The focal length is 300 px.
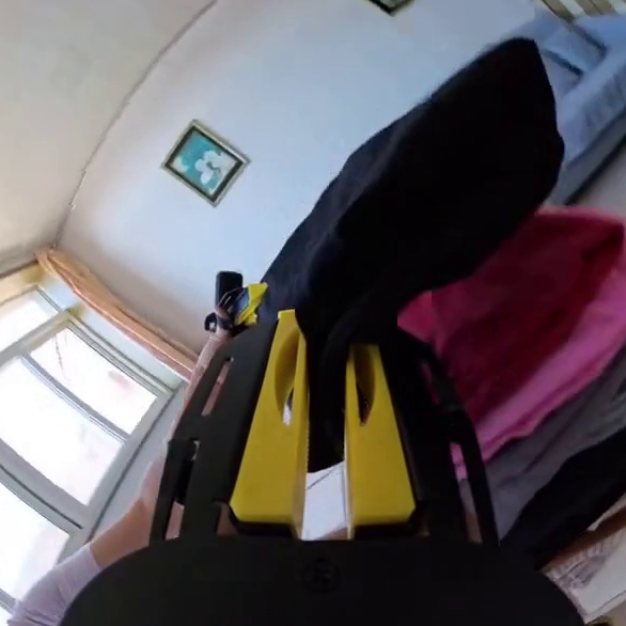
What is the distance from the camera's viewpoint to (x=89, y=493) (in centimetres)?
155.9

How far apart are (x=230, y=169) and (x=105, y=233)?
4.837 feet

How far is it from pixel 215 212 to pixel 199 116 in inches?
35.78

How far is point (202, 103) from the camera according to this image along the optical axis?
2272 mm

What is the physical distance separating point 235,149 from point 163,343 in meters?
1.900

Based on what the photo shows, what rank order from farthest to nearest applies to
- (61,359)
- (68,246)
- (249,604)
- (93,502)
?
1. (68,246)
2. (61,359)
3. (93,502)
4. (249,604)

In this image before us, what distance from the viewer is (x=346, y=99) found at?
222.5 cm

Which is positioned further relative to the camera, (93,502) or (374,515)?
(93,502)

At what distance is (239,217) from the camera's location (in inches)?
103.03

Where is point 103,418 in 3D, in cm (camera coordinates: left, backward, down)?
(180.2, -209.5, 82.7)

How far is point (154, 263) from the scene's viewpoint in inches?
108.47

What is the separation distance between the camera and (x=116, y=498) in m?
1.583

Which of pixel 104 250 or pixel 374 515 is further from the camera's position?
pixel 104 250

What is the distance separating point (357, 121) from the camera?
2.281 metres

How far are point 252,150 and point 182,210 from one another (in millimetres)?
843

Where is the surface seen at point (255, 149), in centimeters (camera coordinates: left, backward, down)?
(50.3, -241.9, -143.3)

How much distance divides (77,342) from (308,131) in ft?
9.608

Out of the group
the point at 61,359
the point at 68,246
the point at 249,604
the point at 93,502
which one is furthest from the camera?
the point at 68,246

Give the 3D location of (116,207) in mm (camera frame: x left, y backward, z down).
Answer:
(1959, -2596, -1102)

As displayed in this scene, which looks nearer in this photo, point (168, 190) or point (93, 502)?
point (93, 502)

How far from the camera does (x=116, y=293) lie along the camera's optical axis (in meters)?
2.838

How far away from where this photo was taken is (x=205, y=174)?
2.507 metres

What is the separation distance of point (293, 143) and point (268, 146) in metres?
0.211
